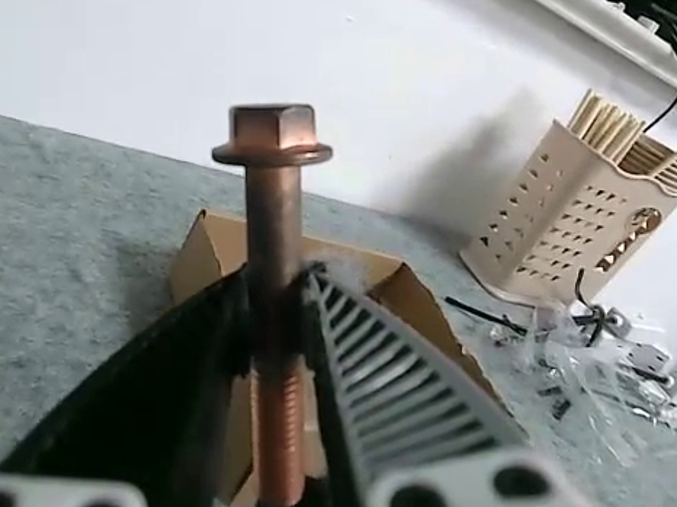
How much is the width of the cream perforated holder (centimeters)?
Answer:
19.1
Which is nearer in depth, the bolt or the cream perforated holder?
Answer:
bolt
